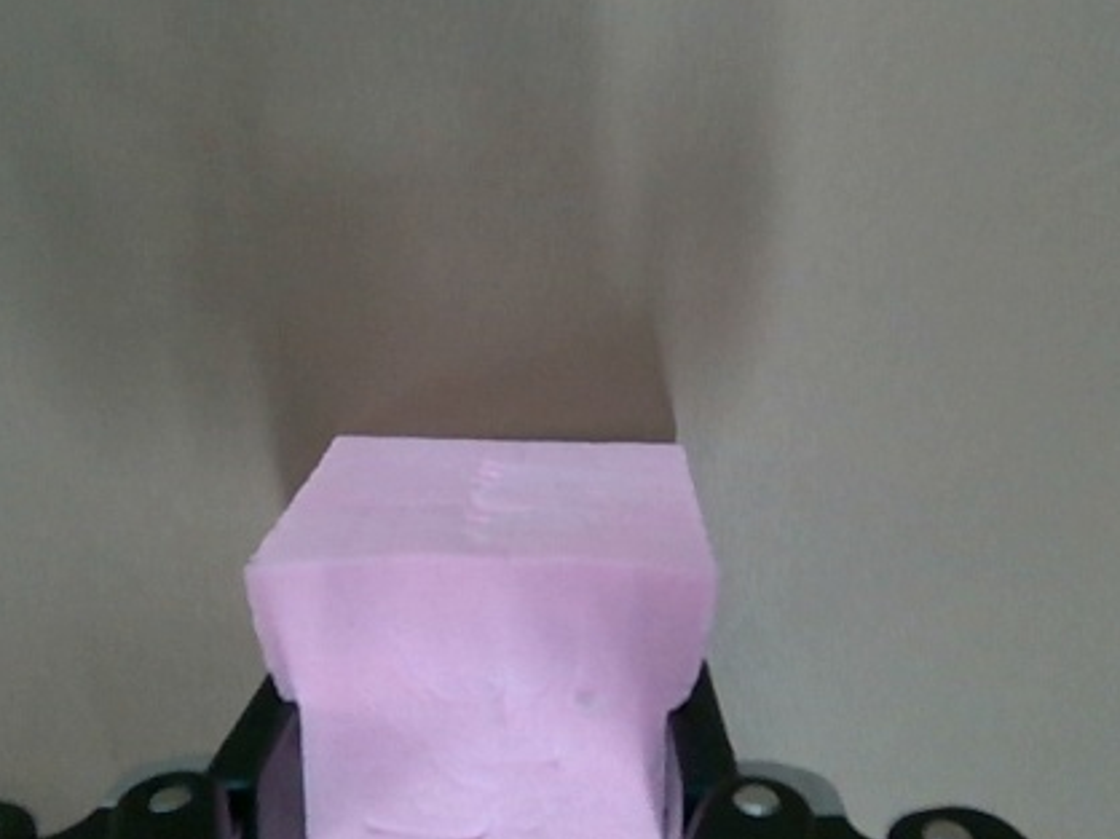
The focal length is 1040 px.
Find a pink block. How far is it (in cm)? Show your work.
Location: (483, 612)
Edges: (292, 698), (667, 708)
Apparent size = sqrt((667 - 292)^2 + (708 - 698)^2) = 375 px
True size: about 5.1 cm
Depth = focal length * true size / apparent size = 1040 * 5.1 / 375 = 14.1 cm
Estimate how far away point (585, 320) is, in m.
0.187
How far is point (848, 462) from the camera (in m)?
0.197
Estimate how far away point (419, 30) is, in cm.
17.2
